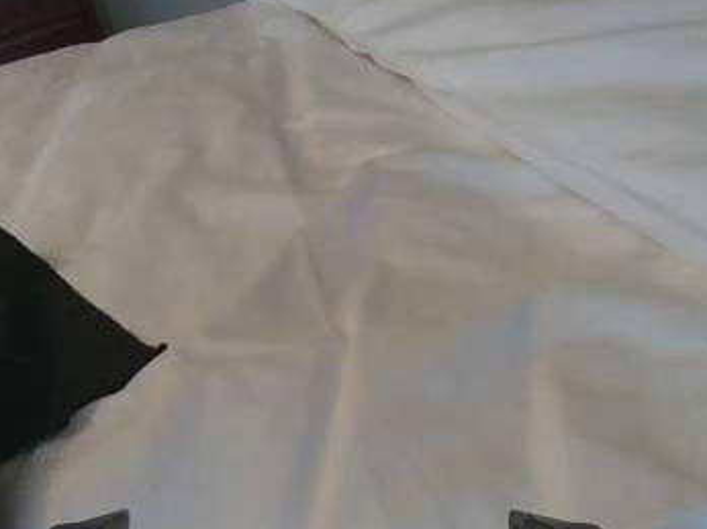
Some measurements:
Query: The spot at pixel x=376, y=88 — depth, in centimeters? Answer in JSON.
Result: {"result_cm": 80.2}
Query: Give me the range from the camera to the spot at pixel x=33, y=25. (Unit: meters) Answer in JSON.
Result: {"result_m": 2.842}
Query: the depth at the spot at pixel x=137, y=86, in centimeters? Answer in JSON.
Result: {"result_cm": 100.4}
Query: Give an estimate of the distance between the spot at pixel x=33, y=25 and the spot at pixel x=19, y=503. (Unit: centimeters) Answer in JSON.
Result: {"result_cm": 282.8}
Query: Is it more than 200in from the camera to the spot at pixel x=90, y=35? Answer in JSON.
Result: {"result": false}
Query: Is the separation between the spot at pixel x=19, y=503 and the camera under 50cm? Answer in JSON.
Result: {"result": true}
